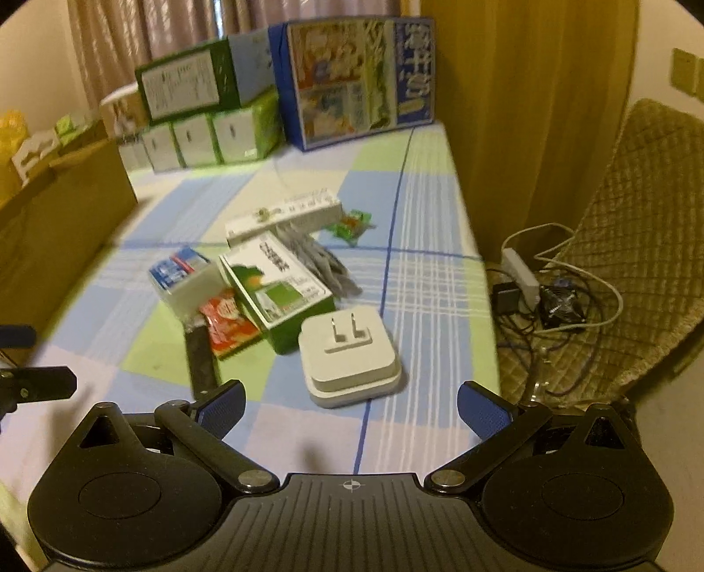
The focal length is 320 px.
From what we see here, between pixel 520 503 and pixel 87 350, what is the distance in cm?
37.3

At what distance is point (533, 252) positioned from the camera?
808mm

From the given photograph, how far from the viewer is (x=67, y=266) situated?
0.322m

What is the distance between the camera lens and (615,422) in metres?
0.064

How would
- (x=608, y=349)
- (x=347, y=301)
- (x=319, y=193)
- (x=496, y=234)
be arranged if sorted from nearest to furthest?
(x=347, y=301) < (x=319, y=193) < (x=608, y=349) < (x=496, y=234)

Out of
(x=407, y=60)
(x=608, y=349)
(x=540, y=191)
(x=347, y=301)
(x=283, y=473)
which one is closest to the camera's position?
(x=283, y=473)

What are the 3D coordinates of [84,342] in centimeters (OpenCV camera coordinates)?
(-28.6, 4.1, 26.8)

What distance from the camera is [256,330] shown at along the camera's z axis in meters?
0.263

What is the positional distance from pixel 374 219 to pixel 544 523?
0.350 m

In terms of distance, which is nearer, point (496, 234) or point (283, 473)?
point (283, 473)

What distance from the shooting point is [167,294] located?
247mm

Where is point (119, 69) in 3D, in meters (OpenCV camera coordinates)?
(-1.302, -1.329, 1.147)

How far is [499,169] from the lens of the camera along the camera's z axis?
2.197 ft

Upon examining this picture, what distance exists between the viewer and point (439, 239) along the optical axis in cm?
33.3

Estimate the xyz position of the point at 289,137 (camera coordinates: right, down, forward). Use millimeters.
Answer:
(-109, -299, 529)

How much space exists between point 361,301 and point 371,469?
0.143 metres

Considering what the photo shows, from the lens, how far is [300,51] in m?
0.380

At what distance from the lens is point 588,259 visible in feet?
2.011

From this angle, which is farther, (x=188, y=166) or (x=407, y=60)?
(x=188, y=166)

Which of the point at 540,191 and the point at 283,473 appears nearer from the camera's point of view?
the point at 283,473

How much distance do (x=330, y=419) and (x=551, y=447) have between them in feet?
0.526

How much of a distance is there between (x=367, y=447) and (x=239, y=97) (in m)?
0.507

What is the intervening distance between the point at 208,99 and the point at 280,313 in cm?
42.4
